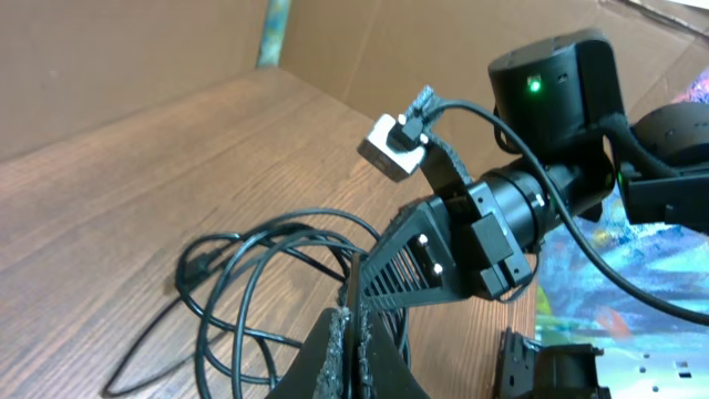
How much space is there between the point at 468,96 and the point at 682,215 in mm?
638

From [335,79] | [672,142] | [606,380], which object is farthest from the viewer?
[335,79]

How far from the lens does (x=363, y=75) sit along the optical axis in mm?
881

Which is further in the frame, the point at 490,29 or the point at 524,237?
the point at 490,29

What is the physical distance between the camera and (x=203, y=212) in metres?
0.547

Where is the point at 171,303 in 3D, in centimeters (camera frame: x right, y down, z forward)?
(-22.4, 12.5, 43.5)

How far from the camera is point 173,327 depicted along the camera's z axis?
16.42 inches

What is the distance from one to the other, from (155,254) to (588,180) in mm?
489

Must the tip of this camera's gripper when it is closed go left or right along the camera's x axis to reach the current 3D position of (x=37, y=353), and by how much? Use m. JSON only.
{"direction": "left", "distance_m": 0.317}

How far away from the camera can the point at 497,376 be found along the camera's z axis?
19.94 inches

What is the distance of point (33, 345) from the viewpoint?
0.361 metres

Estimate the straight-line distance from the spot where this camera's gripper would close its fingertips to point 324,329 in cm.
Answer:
1.8

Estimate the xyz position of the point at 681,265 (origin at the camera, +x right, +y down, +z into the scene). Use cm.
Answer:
(73.0, 14.6, 79.7)

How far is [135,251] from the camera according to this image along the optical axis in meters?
0.467

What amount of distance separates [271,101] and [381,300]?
705 millimetres

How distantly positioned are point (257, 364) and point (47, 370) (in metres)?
0.202

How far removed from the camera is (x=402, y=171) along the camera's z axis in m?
0.242

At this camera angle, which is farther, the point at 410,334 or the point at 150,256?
the point at 410,334

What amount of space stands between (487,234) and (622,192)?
10.0cm

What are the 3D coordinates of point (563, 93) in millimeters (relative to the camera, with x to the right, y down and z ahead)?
(127, -65, 218)

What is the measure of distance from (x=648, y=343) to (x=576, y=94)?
1.022 meters

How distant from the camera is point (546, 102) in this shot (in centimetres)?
22.2

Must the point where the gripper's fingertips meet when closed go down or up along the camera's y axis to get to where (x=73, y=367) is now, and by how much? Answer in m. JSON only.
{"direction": "down", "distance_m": 0.135}

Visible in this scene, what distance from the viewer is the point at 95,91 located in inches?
22.16

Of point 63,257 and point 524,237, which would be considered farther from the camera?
point 63,257

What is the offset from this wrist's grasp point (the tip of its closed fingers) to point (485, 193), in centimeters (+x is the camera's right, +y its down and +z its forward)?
(7.5, -3.7, 10.8)

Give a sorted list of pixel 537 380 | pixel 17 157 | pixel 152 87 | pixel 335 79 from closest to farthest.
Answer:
1. pixel 537 380
2. pixel 17 157
3. pixel 152 87
4. pixel 335 79
